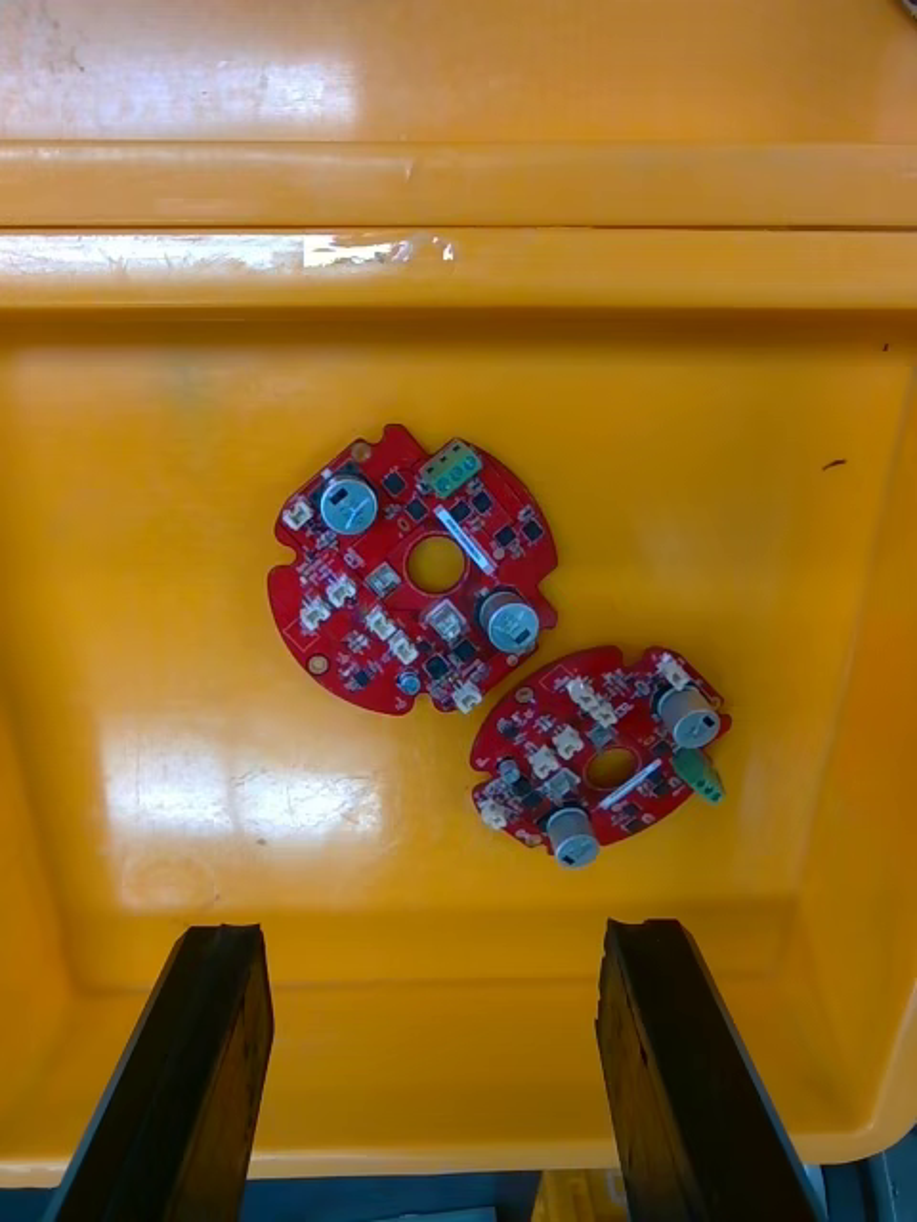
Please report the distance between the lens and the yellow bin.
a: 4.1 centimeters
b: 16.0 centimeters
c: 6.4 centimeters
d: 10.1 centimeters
b
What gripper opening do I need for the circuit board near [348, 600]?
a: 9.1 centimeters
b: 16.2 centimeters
a
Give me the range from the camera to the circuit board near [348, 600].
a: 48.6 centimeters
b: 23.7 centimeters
b
